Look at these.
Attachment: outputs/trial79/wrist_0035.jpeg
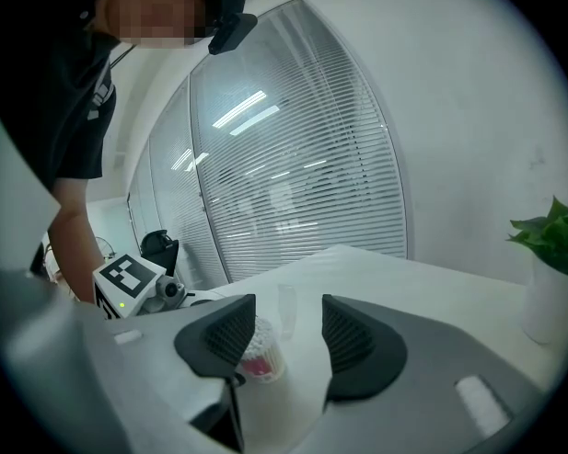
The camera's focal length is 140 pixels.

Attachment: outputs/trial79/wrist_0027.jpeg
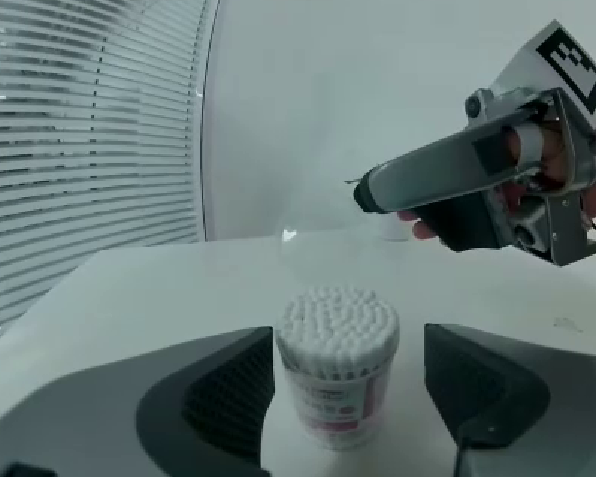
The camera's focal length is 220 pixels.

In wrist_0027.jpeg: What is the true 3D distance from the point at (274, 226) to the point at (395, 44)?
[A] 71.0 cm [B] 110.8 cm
A
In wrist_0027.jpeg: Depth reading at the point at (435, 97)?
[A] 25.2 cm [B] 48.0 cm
B
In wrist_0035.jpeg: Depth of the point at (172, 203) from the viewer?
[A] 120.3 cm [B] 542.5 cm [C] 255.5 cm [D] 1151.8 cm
A
